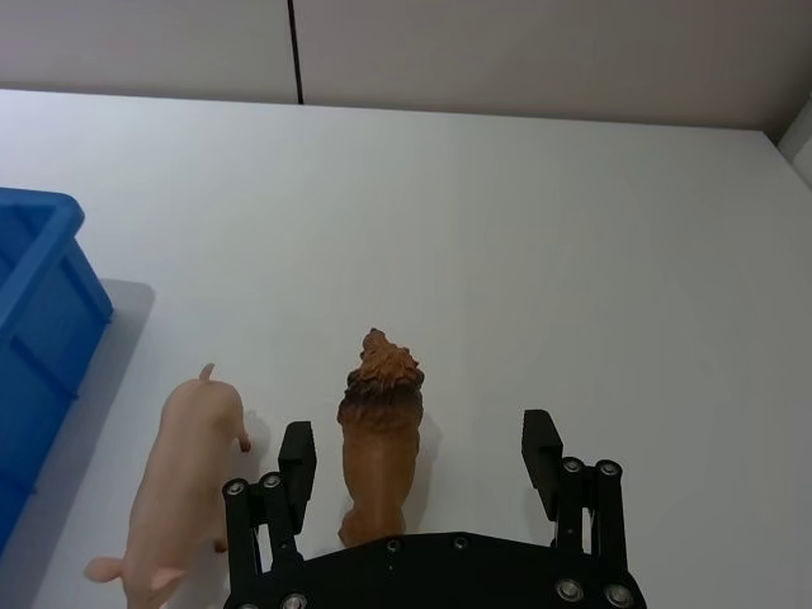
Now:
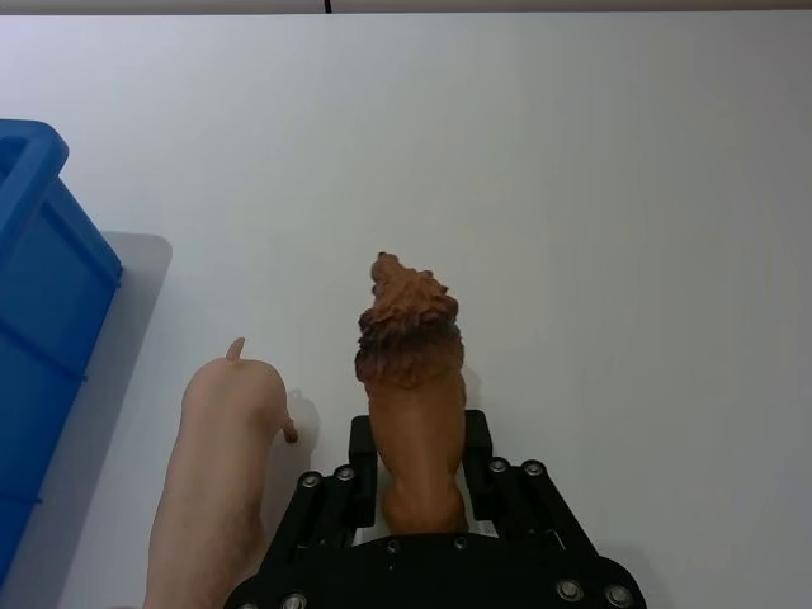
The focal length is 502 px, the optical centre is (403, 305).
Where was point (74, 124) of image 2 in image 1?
[76, 186]
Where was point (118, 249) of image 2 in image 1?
[110, 293]
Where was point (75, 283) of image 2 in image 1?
[77, 319]
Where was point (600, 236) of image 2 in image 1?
[504, 298]
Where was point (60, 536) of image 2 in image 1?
[48, 522]
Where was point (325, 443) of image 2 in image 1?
[272, 453]
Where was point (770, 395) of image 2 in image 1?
[619, 424]
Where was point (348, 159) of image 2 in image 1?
[307, 227]
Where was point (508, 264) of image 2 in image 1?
[429, 317]
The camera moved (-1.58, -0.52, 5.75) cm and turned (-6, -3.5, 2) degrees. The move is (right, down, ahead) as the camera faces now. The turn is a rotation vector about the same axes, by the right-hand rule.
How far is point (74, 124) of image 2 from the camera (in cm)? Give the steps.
Same point in image 1: (76, 186)
Lens distortion: small
Corrected for the turn = (76, 186) rotated by (6, 3.5, -2) degrees = (105, 146)
Parallax in x = 105 - 74 = 31 px
Pixels from centre = 105 - 403 = -298 px
Depth = (focal length * move right - pixels from centre * move ahead) / parallax = (502 * (-1.58) - (-298) * 5.75) / 31 = (-793.16 - (-1713.5)) / 31 = 920.34 / 31 = 29.7 cm
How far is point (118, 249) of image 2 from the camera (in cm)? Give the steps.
Same point in image 1: (110, 293)
Lens distortion: small
Corrected for the turn = (110, 293) rotated by (6, 3.5, -2) degrees = (147, 251)
Parallax in x = 147 - 118 = 29 px
Pixels from centre = 147 - 403 = -256 px
Depth = (focal length * move right - pixels from centre * move ahead) / parallax = (502 * (-1.58) - (-256) * 5.75) / 29 = (-793.16 - (-1472)) / 29 = 678.84 / 29 = 23.4 cm
